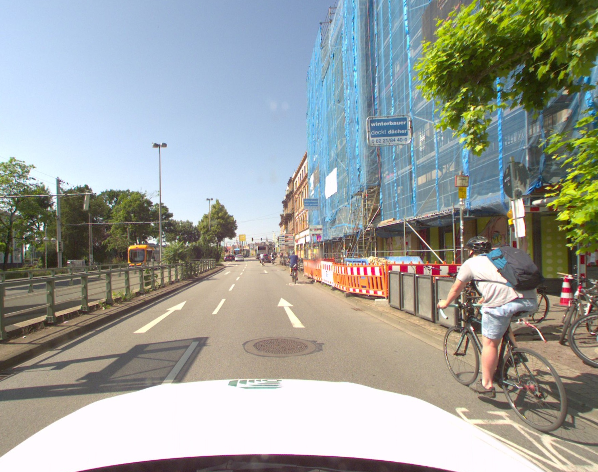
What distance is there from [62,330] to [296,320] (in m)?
5.06

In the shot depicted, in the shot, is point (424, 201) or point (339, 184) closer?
point (424, 201)

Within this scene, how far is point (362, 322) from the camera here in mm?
7646

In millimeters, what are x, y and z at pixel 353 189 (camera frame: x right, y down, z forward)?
(2736, -2419, 18390)

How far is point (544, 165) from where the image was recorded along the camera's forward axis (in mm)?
8297

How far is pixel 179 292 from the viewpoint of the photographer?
14235 millimetres

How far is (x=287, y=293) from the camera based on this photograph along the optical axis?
1331cm

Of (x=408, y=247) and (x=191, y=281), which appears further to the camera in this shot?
(x=191, y=281)

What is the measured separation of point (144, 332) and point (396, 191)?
11.8 meters

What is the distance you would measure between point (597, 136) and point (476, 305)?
304 centimetres

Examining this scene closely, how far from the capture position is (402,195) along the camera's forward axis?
1440 centimetres

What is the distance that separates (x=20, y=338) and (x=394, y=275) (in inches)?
334

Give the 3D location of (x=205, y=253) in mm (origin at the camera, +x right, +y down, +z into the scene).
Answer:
(-12963, 2375, 43281)

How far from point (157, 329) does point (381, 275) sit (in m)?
7.40

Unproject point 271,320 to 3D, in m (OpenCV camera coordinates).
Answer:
(-0.68, 1.96, 7.56)

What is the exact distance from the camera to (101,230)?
50.0 meters

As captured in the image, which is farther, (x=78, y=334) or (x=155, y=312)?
(x=155, y=312)

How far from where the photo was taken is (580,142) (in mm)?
4955

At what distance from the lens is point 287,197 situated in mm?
74640

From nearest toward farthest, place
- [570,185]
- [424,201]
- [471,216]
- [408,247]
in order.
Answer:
[570,185], [471,216], [424,201], [408,247]

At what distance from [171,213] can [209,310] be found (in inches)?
2808

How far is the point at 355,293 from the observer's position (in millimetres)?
11670

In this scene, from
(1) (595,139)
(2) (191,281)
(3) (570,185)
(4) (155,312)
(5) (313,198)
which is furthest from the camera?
(5) (313,198)
